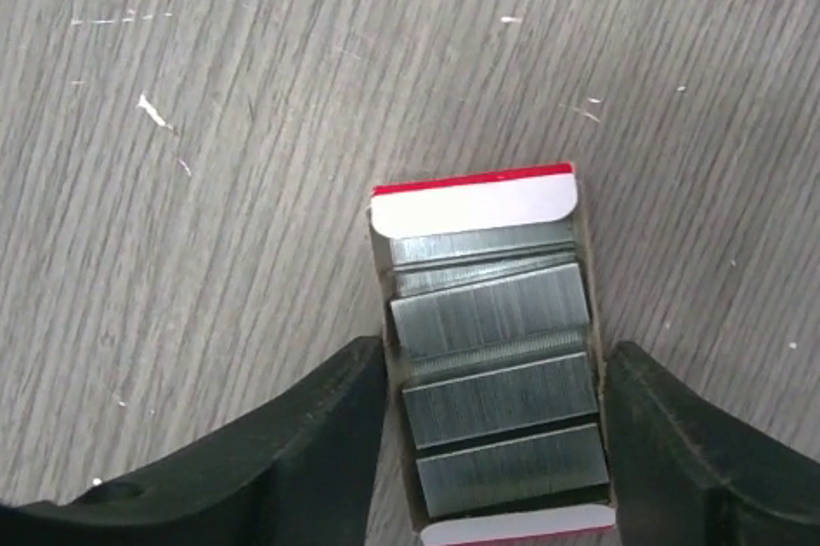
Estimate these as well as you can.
How far ahead, along the approach direction, is the red-and-white box at [522, 195] from the gripper fingers?
1.2 cm
